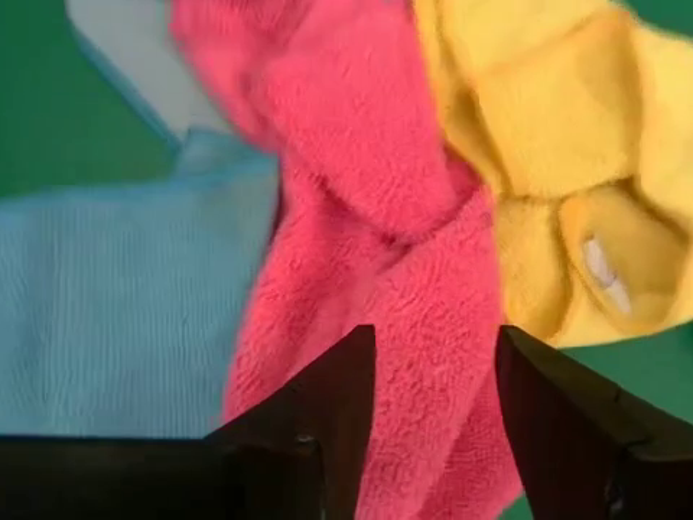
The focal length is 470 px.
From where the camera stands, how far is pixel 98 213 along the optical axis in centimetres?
16.6

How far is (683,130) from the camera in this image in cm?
15.5

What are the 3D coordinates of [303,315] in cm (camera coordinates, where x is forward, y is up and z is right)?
(16.2, -1.9, -1.4)

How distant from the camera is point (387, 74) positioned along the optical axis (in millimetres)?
163

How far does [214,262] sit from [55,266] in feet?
0.168

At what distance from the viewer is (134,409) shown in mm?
148

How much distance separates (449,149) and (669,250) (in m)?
0.090

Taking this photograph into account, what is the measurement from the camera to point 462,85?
0.558 feet

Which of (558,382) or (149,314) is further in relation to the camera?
(149,314)

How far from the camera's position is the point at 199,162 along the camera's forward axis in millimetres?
173

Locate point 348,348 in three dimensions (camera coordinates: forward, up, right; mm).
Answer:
(90, -17, 1)

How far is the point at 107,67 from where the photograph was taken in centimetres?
17.9

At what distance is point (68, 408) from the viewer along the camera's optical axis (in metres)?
0.147

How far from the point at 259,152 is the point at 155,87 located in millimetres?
47

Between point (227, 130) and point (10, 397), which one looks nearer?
point (10, 397)

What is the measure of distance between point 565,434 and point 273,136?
0.139 m

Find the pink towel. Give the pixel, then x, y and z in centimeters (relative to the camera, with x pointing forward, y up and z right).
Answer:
(376, 247), at (16.9, 0.4, 1.1)

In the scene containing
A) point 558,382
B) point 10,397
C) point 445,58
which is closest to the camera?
point 558,382
